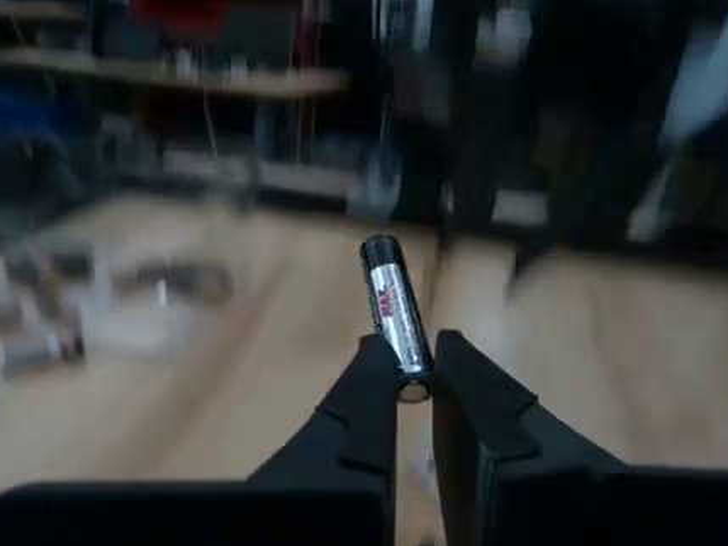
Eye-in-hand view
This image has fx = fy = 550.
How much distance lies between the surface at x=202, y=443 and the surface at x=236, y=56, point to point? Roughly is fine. ~2.94 meters
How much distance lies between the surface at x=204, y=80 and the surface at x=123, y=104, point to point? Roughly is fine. ~1.08 meters
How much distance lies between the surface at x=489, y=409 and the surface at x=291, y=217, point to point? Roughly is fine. ~0.57 meters
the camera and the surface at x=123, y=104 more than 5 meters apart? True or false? False
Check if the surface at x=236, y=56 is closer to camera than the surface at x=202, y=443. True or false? False
